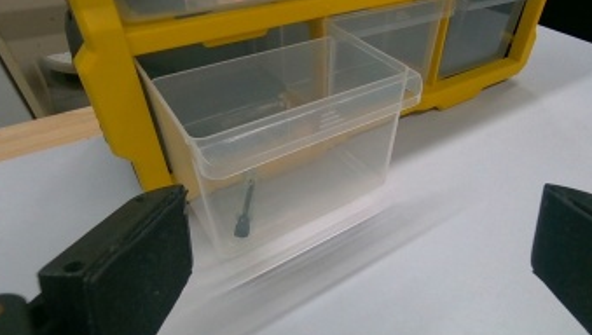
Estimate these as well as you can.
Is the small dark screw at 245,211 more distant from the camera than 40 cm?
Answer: no
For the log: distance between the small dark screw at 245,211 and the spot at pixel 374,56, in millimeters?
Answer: about 112 mm
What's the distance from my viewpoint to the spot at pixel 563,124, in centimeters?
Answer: about 33.6 cm
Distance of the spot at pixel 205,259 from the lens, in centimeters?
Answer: about 23.2 cm
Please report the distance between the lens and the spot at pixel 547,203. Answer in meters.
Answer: about 0.082 m
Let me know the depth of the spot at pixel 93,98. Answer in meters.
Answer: about 0.192 m
